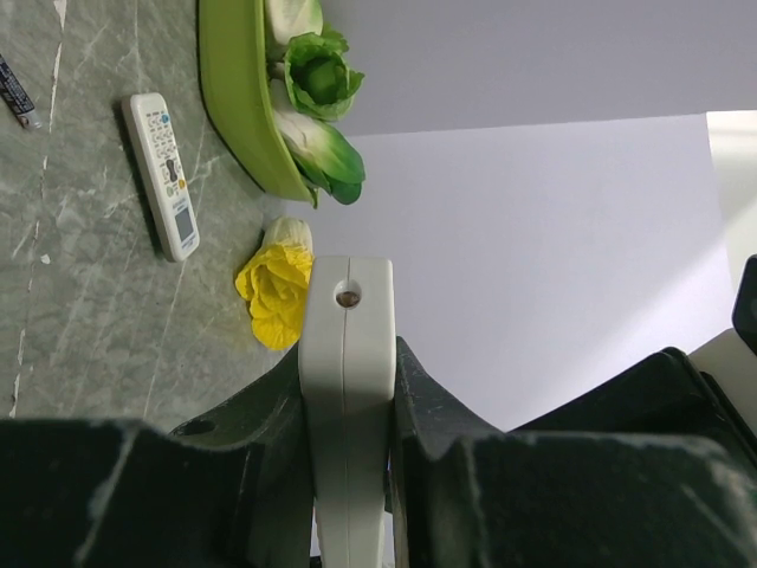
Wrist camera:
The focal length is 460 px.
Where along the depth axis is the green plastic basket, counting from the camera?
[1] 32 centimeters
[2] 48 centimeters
[2] 48 centimeters
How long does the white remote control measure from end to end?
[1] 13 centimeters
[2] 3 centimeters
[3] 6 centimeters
[1] 13 centimeters
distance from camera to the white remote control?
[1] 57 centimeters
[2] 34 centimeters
[2] 34 centimeters
